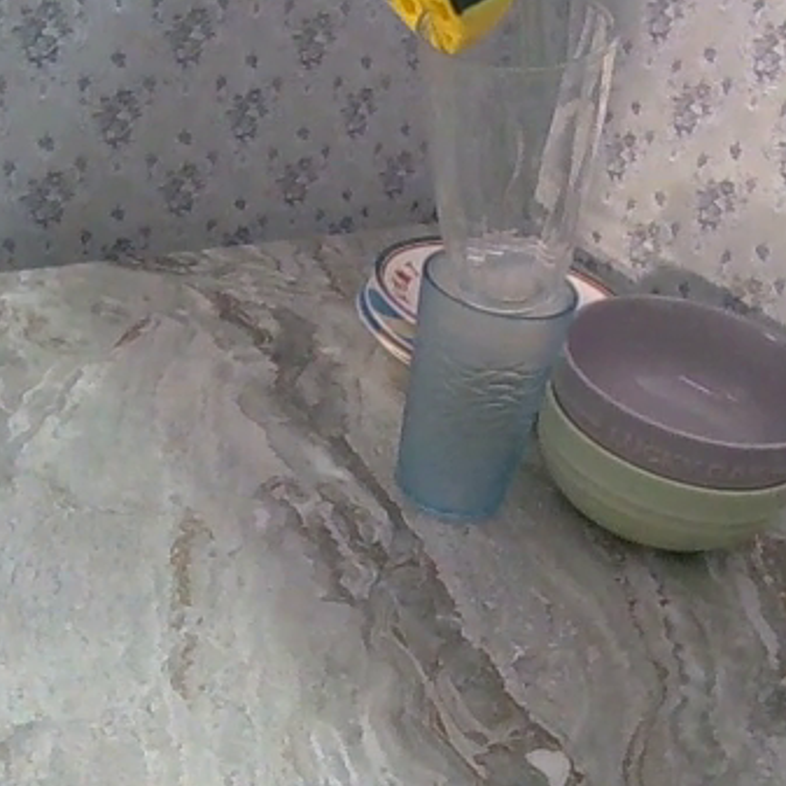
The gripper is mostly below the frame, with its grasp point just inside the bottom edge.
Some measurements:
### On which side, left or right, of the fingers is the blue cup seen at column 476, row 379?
Right.

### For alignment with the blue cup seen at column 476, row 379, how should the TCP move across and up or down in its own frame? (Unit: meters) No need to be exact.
Shift 0.04 m right and 0.12 m down.

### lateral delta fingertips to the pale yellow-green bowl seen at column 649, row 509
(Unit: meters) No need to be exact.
From here, 0.14 m right.

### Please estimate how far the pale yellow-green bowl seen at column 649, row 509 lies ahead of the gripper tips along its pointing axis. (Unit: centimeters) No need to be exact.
About 34 cm, forward only.

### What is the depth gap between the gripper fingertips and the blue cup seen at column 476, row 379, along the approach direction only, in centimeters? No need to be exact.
Something like 36 cm.

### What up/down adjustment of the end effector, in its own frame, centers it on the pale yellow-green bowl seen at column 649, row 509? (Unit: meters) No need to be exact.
Shift 0.18 m down.

